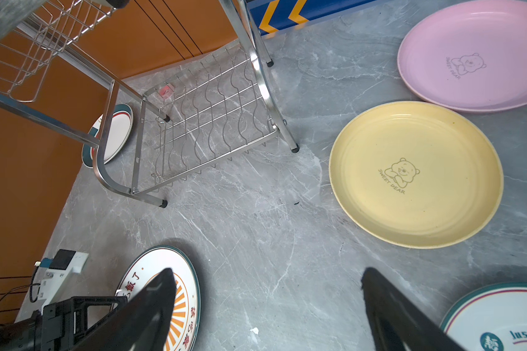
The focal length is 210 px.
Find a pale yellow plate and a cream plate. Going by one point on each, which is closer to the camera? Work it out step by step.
Pale yellow plate: at (416, 169), depth ≈ 30.0 cm
Cream plate: at (160, 257), depth ≈ 41.1 cm
Compare the depths: 30.0 < 41.1
Closer to the camera: pale yellow plate
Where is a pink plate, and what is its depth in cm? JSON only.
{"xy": [484, 57], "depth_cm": 32.1}
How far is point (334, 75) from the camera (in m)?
0.420
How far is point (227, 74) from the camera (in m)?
0.547
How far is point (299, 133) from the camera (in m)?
0.400
